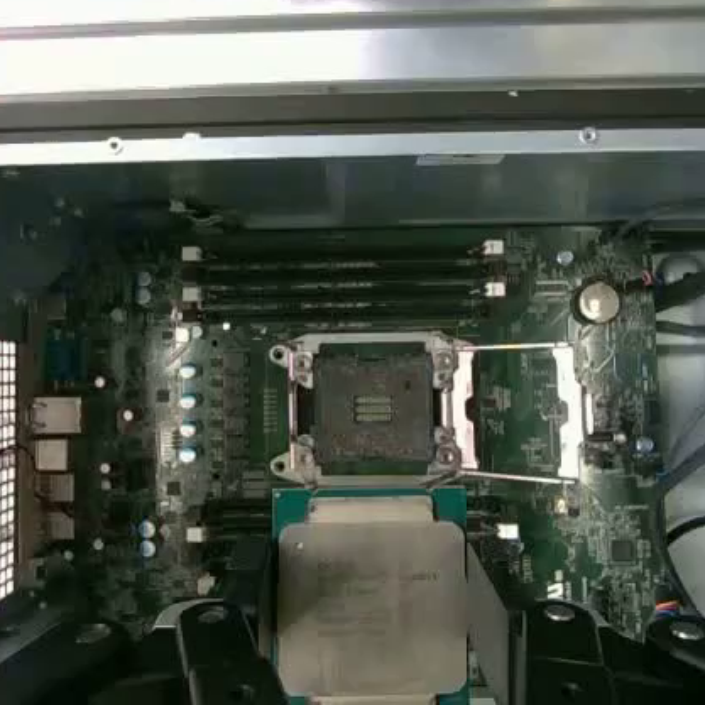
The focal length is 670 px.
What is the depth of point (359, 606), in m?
0.15
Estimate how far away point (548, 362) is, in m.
0.34
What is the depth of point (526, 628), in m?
0.11
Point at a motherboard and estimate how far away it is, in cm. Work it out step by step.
Location: (242, 366)
Opposite edges: (80, 429), (655, 431)
Apparent span = √((655 − 80)² + (431 − 429)²) = 575 px
Real span ≈ 28.3 cm
Depth = focal length × real span ÷ apparent span = 670 × 28.3 ÷ 575 = 33.0 cm
